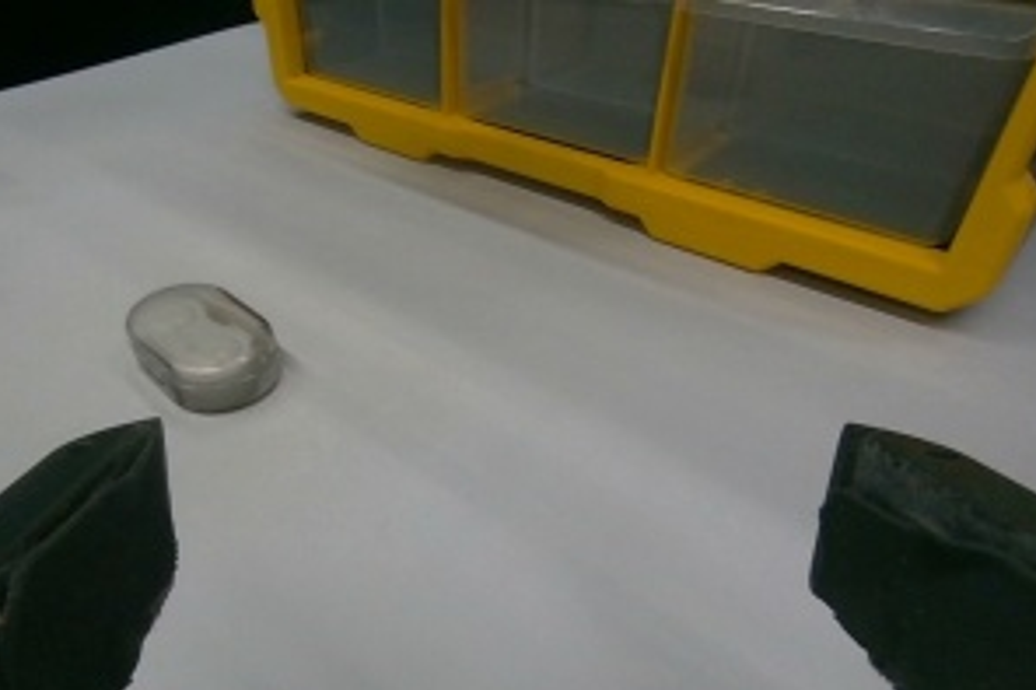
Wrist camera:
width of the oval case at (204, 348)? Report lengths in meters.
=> 0.043
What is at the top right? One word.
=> Organizer
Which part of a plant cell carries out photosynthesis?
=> The chloroplast
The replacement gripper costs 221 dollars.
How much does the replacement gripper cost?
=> The replacement gripper costs 221 dollars.
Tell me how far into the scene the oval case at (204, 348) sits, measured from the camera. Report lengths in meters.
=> 0.260
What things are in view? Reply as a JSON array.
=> ["small translucent oval case", "yellow-framed organizer with clear compartments", "two dark gripper fingers"]
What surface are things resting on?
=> A plain white surface
